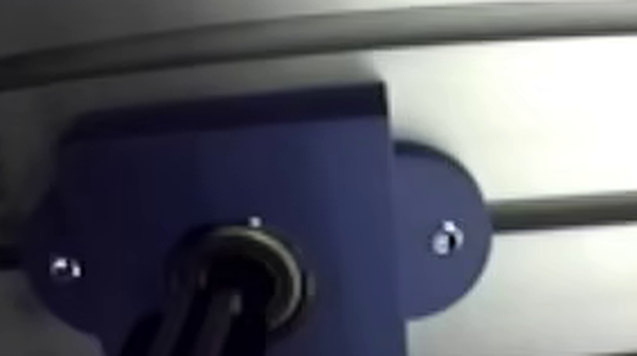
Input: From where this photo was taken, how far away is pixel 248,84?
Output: It's roughly 20 cm from the lens.
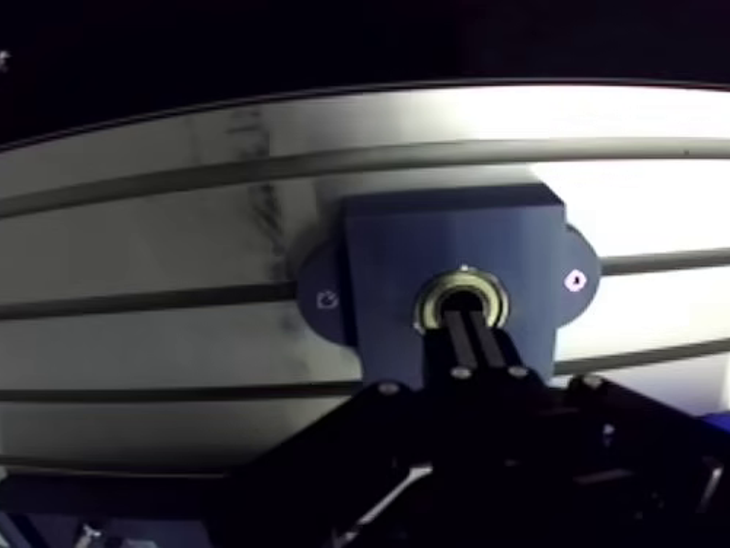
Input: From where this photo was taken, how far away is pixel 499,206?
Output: It's roughly 18 cm from the lens.
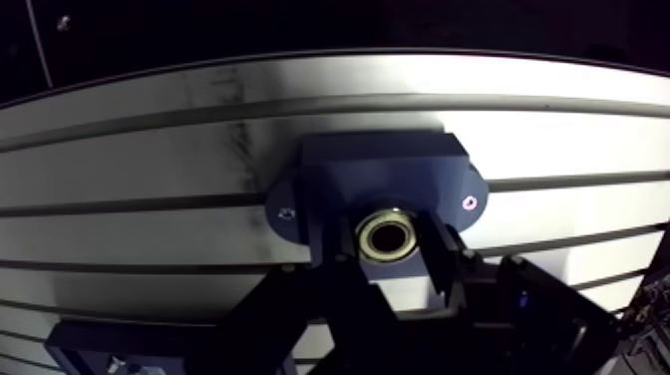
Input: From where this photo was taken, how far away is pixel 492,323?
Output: It's roughly 9 cm from the lens.
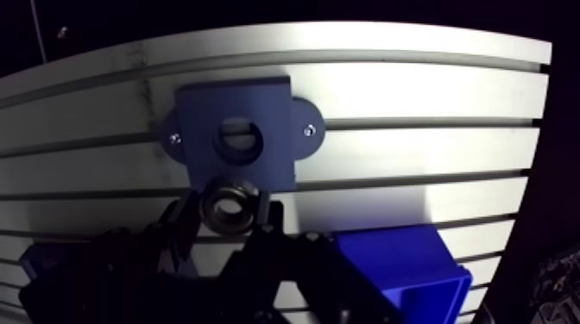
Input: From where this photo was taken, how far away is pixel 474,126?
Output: It's roughly 24 cm from the lens.
